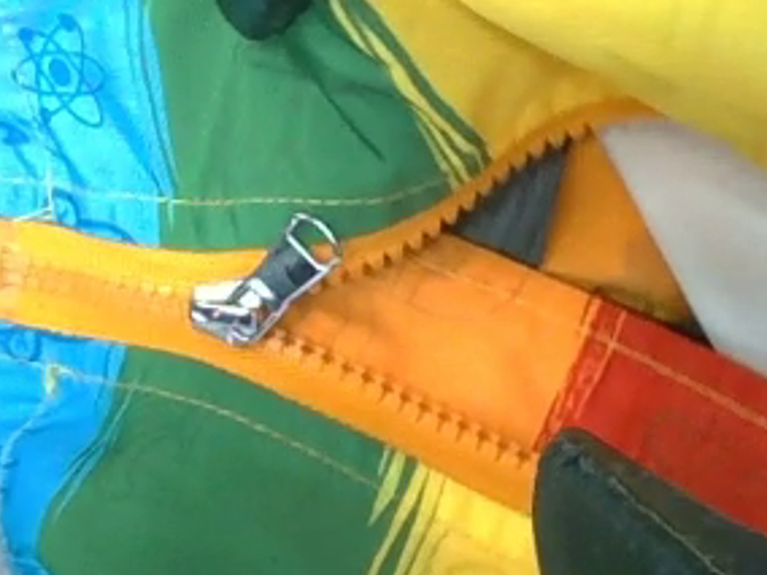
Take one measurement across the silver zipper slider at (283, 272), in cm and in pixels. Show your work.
Physical span ≈ 2.6 cm
Edges: (204, 331), (334, 235)
Apparent span = sqrt((334 - 204)^2 + (331 - 235)^2) = 162 px
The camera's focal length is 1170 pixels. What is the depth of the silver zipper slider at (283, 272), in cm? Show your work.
Distance from the camera = focal length * physical span / apparent span = 1170 * 2.6 / 162 = 18.8 cm
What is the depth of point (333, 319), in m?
0.186
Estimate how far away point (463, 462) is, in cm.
18.1
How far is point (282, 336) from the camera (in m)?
0.185
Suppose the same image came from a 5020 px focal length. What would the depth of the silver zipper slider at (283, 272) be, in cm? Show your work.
Distance from the camera = focal length * physical span / apparent span = 5020 * 2.6 / 162 = 80.6 cm
